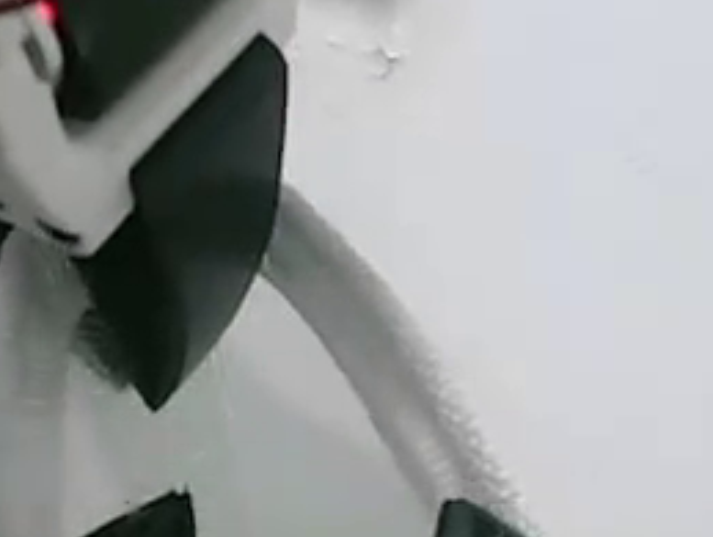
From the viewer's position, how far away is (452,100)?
2.168ft

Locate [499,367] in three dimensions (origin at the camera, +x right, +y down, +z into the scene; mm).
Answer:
(73, 51, 637)

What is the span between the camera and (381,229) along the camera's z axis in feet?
2.29

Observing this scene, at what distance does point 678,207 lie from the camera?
1.864 feet

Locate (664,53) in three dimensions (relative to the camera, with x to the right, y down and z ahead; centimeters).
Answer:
(13.9, -9.7, 57.5)

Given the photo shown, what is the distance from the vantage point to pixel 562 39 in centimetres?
61.3

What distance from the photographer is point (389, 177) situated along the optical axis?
2.274 feet

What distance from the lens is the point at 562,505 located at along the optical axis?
1.996 feet

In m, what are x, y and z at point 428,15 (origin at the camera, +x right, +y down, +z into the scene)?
(0.038, -0.137, 0.674)

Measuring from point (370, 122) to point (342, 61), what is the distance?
0.141ft

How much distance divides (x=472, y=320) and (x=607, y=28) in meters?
0.16

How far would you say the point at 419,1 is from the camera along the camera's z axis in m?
0.68

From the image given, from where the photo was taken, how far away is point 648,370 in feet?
1.89

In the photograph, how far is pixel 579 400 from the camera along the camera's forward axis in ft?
1.98

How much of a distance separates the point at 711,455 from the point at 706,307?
2.57 inches
